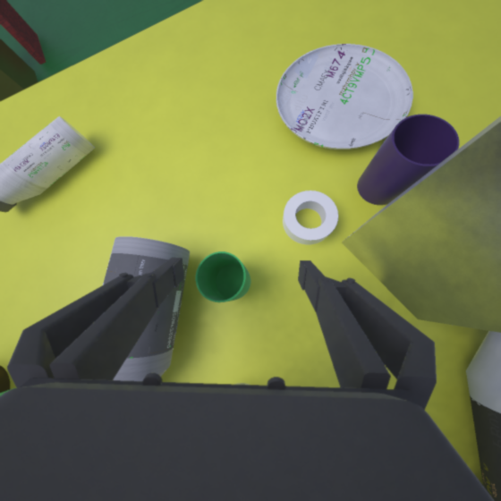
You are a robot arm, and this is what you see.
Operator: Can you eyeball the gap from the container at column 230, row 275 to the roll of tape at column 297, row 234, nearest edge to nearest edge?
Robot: 6.1 cm
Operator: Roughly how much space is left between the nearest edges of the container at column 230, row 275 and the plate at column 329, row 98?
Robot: 16.7 cm
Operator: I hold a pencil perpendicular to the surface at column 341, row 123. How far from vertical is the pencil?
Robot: 0°
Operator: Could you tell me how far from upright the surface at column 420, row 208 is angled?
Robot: 0°
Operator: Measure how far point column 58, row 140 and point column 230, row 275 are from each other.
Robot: 27.3 cm
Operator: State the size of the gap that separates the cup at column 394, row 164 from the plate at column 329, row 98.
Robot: 2.4 cm
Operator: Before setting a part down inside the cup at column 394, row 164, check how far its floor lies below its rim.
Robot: 6.9 cm
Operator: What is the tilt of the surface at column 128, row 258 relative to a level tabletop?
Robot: 2°
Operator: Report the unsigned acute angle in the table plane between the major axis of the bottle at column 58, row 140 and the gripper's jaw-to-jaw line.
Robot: 46°
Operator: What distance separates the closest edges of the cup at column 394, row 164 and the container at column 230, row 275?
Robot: 15.4 cm
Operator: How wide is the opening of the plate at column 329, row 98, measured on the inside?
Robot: 16.1 cm
